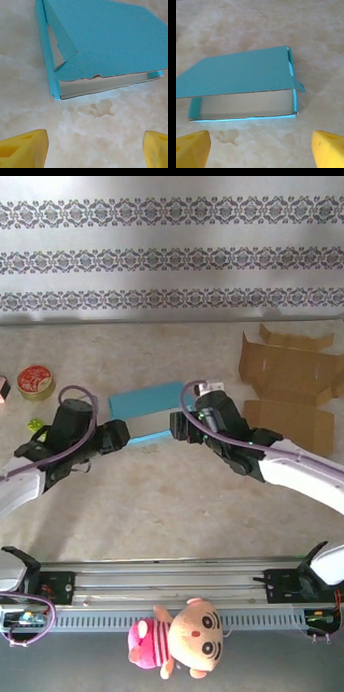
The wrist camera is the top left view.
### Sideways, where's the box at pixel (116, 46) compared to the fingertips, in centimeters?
right 1.9

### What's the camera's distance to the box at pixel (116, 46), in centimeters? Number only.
14.5

